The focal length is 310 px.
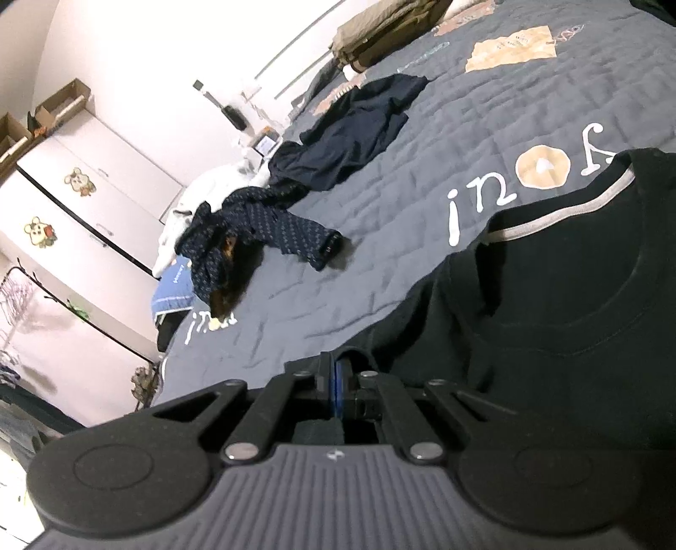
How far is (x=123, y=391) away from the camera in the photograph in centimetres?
179.3

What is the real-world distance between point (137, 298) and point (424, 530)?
2103mm

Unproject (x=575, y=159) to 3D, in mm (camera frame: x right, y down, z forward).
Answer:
(218, -113, 205)

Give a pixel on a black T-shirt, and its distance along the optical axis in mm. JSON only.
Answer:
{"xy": [570, 317], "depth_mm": 156}

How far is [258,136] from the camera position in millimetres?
1696

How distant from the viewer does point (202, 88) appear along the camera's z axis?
4.995 ft

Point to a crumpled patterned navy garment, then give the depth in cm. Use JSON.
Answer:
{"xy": [262, 228], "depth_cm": 52.4}

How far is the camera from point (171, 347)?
0.653 m

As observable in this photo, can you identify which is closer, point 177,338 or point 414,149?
point 414,149

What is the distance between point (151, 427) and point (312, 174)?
0.546 metres

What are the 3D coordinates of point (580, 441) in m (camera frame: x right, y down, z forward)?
(0.054, 0.034, 0.046)

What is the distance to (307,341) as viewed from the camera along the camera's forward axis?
0.335 metres

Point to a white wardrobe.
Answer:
(64,203)

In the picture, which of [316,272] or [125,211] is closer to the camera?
[316,272]

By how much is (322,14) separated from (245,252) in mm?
1288

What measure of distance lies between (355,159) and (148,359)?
2085mm

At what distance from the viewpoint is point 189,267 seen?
886 mm

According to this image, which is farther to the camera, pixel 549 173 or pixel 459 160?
pixel 459 160

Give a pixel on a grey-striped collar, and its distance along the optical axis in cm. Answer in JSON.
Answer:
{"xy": [562, 211], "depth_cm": 19.3}

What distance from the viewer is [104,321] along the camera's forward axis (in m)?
1.615

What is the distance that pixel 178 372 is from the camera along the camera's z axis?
1.849ft
